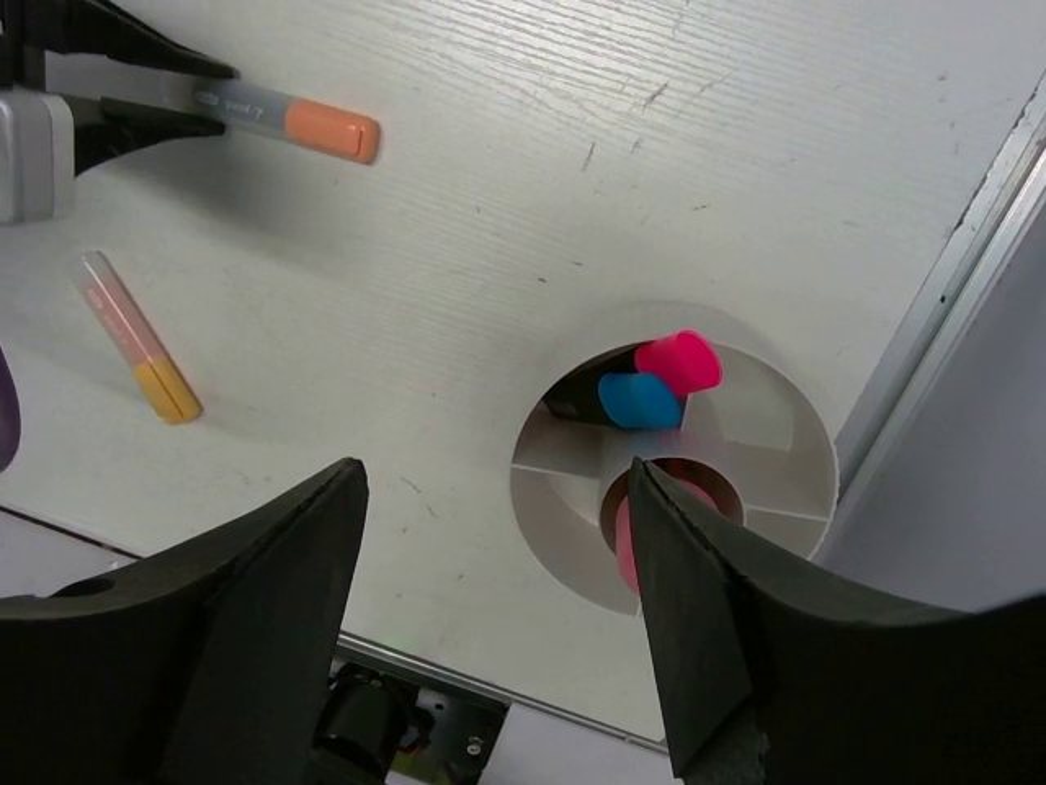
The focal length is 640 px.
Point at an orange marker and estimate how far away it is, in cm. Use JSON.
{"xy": [100, 285], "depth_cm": 40.1}
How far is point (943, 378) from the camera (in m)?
0.370
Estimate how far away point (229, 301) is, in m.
0.394
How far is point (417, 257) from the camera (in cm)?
36.7
